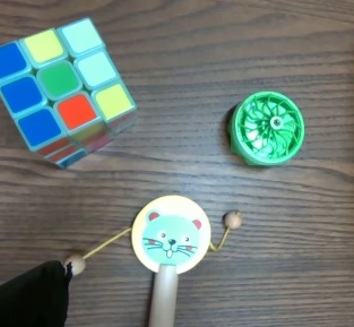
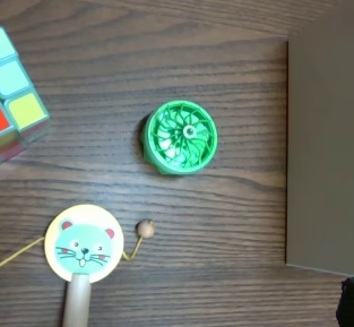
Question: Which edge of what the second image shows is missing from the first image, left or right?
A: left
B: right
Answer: B: right

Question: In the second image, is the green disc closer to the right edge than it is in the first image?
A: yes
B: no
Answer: B: no

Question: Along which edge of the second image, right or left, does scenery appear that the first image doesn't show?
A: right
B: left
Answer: A: right

